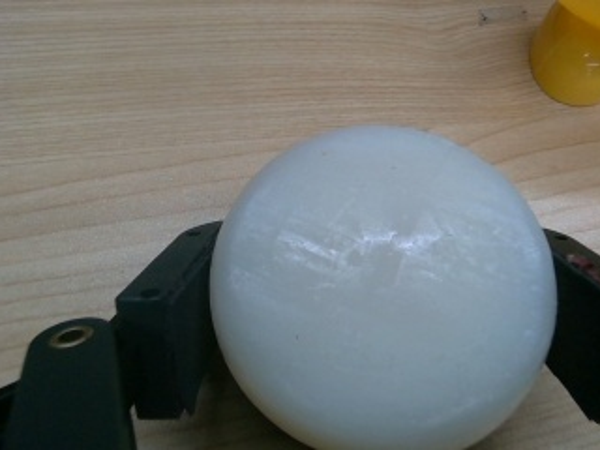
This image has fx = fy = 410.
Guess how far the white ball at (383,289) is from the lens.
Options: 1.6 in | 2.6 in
2.6 in
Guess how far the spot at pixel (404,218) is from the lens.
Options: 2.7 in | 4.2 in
2.7 in
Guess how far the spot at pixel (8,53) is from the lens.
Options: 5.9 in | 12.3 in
5.9 in
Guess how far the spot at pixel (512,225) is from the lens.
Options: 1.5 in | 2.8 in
2.8 in
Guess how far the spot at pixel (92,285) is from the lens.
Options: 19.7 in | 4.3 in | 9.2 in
4.3 in
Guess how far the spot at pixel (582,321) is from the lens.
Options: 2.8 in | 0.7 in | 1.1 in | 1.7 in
2.8 in
